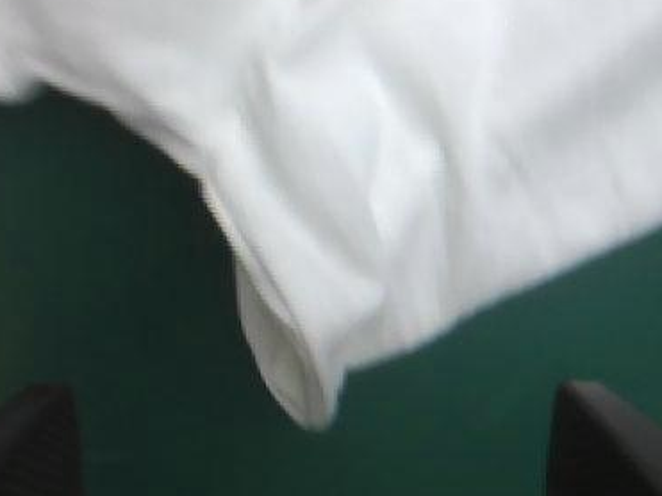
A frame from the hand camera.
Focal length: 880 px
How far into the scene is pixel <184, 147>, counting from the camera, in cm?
It's roughly 17.4 centimetres from the lens.

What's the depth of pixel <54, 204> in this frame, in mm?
Maybe 189 millimetres.

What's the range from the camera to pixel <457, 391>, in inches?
It's 8.4 inches away.

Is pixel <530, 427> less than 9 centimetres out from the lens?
no

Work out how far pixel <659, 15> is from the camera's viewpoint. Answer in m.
Approximately 0.185 metres.

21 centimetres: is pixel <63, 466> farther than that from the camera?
no

